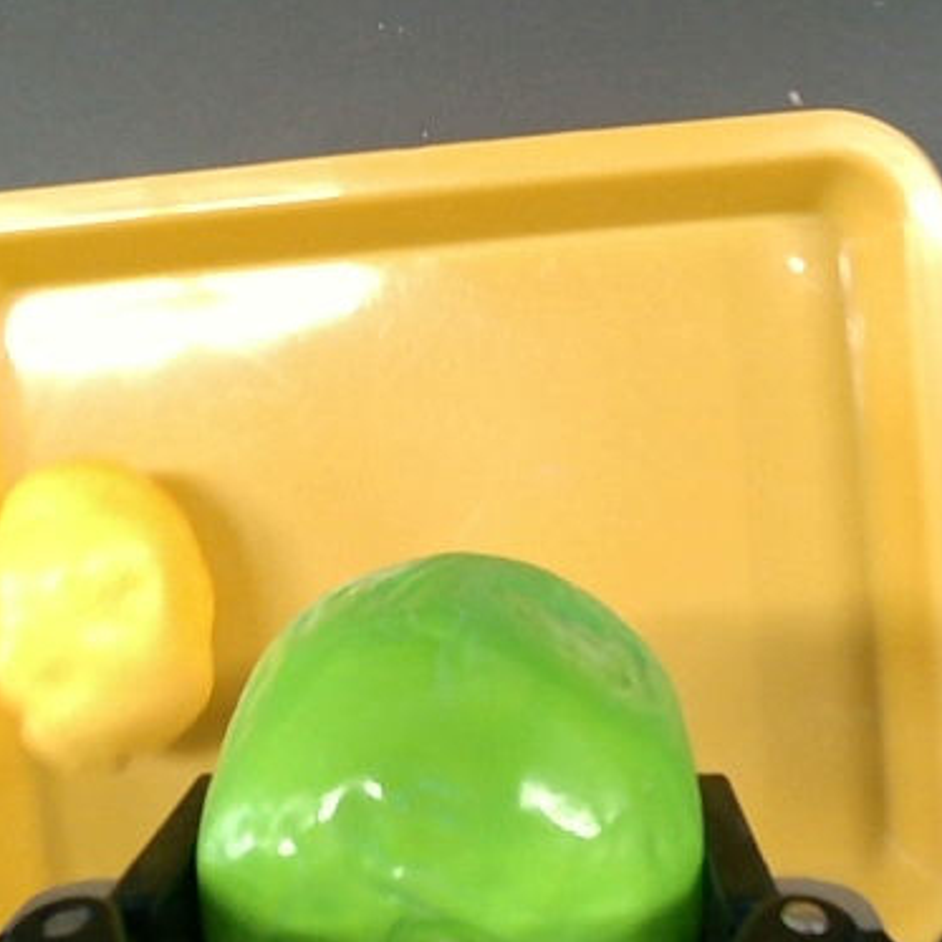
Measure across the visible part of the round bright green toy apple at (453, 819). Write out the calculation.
True size ≈ 6.4 cm
Edges: (203, 819), (698, 819)
Size in pixels = 698 - 203 = 495 px
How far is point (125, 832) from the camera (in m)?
0.33
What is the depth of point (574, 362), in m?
0.32
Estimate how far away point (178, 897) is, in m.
0.13
